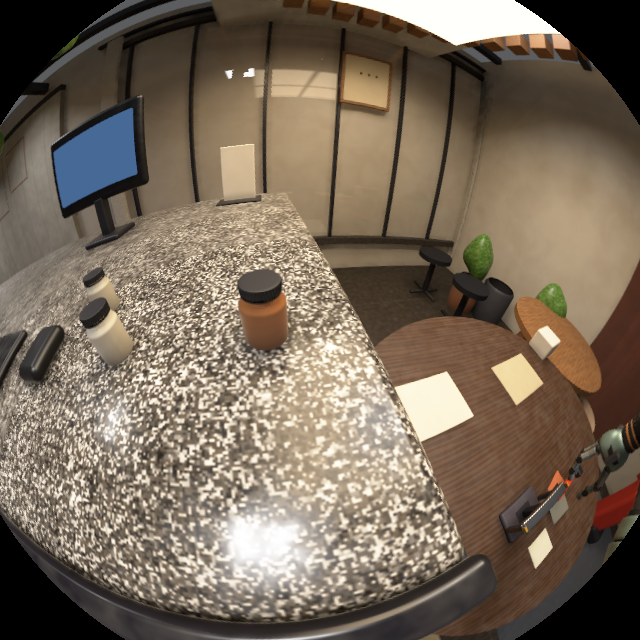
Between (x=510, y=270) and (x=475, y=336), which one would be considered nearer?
(x=475, y=336)

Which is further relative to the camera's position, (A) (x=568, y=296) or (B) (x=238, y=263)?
(A) (x=568, y=296)

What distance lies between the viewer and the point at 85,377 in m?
0.207

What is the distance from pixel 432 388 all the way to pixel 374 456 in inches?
19.90

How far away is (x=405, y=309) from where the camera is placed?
7.072 ft

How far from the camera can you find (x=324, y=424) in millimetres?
215

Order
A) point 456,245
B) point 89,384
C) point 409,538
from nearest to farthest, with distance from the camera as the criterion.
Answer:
point 409,538 < point 89,384 < point 456,245

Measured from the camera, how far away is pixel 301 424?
0.213 meters

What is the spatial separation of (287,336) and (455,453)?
540mm

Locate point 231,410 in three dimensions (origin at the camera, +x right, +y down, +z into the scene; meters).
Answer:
(-0.096, 0.098, 0.218)

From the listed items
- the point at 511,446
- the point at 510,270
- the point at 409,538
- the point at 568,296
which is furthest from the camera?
the point at 510,270

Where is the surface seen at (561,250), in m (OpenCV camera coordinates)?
(2.332, -0.671, 1.194)

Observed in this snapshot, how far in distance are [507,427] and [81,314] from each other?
102.4 cm

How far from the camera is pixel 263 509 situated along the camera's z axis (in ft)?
0.473

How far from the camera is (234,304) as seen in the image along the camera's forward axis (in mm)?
355

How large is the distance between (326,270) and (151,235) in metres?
0.732

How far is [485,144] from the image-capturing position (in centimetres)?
164.5

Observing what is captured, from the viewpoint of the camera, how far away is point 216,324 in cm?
31.7

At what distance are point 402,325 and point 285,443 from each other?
1.943 m

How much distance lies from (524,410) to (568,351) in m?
0.874

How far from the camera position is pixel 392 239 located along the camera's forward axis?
2.518m

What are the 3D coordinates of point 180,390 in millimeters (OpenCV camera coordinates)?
(-168, 85, 227)

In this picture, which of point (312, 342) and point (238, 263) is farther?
point (238, 263)
